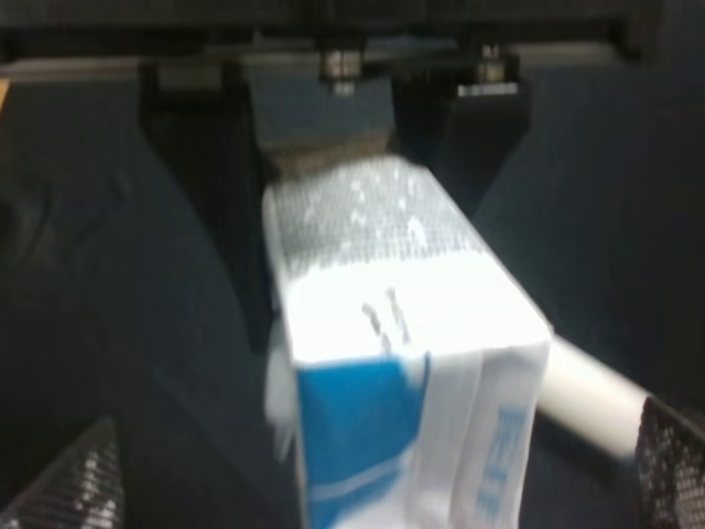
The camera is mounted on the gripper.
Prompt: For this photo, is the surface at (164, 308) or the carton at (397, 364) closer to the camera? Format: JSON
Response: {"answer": "carton at (397, 364)"}

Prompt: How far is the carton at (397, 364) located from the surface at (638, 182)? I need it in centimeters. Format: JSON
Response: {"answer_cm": 49.8}

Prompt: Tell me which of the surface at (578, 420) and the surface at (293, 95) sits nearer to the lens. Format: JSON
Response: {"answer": "surface at (578, 420)"}

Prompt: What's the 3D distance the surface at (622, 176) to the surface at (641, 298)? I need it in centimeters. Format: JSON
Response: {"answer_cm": 9.8}

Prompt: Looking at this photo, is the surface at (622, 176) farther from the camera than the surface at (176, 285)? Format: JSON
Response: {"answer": true}

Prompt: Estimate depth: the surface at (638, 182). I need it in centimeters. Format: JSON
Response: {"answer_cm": 53.3}

